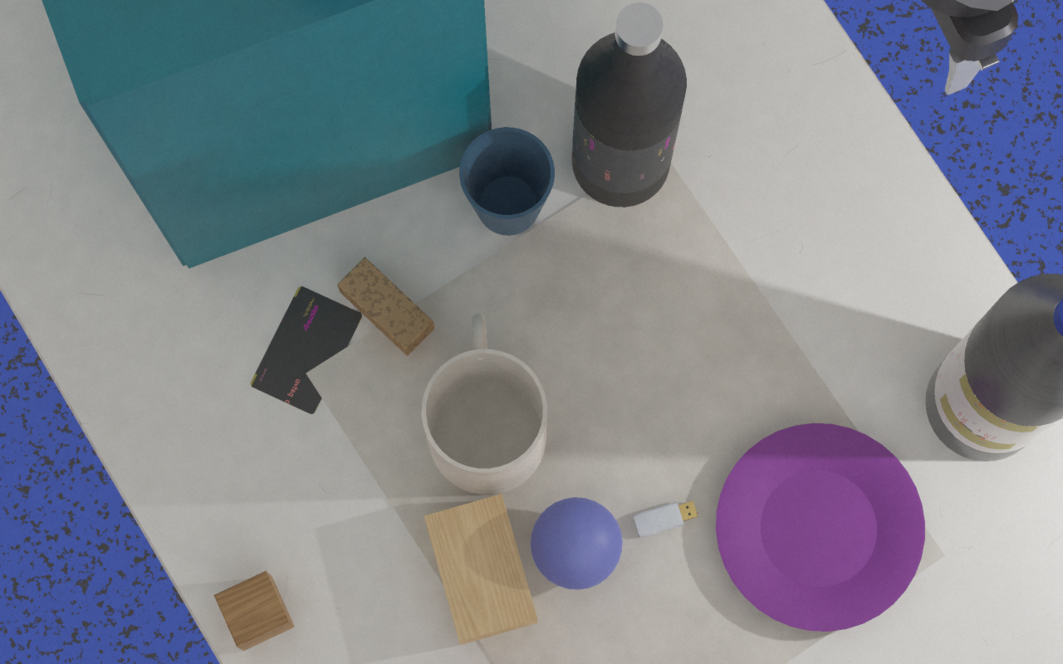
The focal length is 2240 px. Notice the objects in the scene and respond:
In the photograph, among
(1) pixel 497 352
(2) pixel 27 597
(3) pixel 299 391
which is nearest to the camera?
(1) pixel 497 352

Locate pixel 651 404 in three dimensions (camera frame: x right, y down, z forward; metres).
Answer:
(0.090, 0.055, 1.681)

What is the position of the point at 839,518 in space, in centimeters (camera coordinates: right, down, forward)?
(22.8, 13.8, 165.9)

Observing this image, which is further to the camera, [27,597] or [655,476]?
[27,597]

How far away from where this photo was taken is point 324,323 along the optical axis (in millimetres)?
1695

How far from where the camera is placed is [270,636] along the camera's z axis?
163.3 cm

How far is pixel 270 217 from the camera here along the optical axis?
5.449 ft

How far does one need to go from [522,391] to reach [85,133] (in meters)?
0.396

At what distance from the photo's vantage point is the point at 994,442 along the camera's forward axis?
1596 mm

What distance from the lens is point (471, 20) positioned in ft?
4.671

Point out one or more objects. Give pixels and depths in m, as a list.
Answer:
- plate [820,527]: 1.658 m
- card [304,348]: 1.691 m

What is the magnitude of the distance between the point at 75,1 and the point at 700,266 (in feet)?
1.861

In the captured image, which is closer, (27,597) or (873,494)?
(873,494)

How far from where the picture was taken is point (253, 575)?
5.433 feet

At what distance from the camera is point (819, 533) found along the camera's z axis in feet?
5.436

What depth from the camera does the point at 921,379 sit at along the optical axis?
5.535 ft

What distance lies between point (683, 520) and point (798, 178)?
280 mm

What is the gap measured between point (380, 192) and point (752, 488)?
0.360 m
